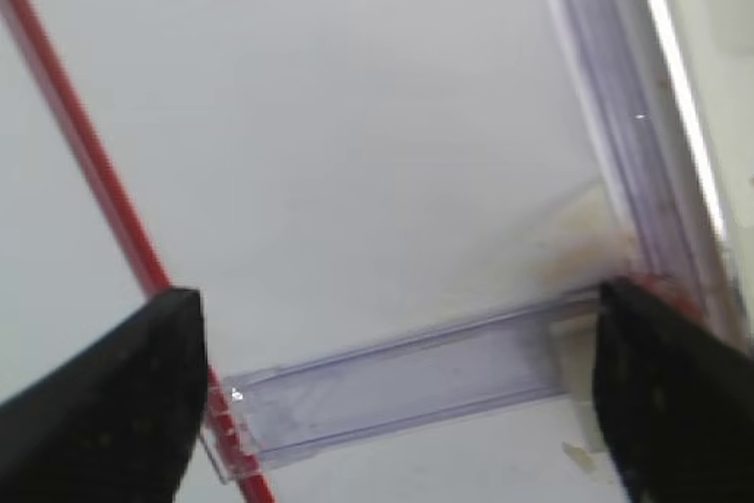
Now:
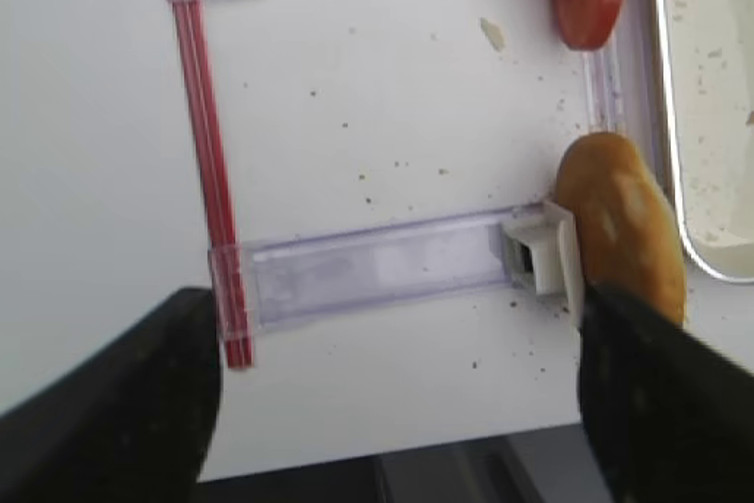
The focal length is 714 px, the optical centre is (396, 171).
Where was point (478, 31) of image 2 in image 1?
[563, 456]
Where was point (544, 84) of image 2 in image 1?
hidden
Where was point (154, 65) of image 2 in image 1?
out of view
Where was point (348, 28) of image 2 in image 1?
[414, 469]
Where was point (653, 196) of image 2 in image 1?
out of view
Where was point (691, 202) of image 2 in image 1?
out of view
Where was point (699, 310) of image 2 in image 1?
out of view
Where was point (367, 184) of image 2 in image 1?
out of view
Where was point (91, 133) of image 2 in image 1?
out of view
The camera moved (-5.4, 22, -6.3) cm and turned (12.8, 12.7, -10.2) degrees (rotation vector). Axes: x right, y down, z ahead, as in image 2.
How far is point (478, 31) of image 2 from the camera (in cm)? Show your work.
Match in image 1: (563, 456)
Lens distortion: small
With the camera's turn undone = (563, 456) rotated by (-12.8, -12.7, 10.2) degrees = (339, 668)
Shift in y = 668 - 31 = 637 px
Pixels from centre = 668 - 171 = 497 px
Depth = (focal length * move down - pixels from centre * move ahead) / shift = (714 * 22 - 497 * (-6.3)) / 637 = (15708 - (-3131.1)) / 637 = 18839.1 / 637 = 29.6 cm
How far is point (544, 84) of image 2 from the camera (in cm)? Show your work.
Match in image 1: hidden, so can't triangulate
Depth ≈ 30.2 cm
